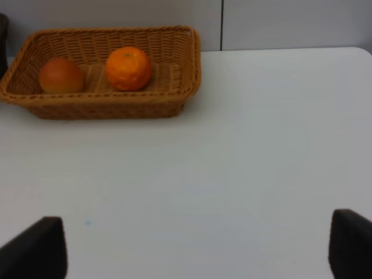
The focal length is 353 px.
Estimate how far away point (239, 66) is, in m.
0.637
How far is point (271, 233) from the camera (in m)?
0.409
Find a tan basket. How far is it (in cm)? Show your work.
Pixel: (104, 107)
Endpoints: (5, 75), (200, 70)
Span in the image = √((200 - 5)² + (75 - 70)²) = 195 px
Physical span ≈ 28.9 cm
Distance from the camera = focal length × physical span / span in the image = 353 × 28.9 / 195 = 52.3 cm
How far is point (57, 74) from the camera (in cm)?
53.9
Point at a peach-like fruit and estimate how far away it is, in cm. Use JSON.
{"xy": [60, 76], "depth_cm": 53.9}
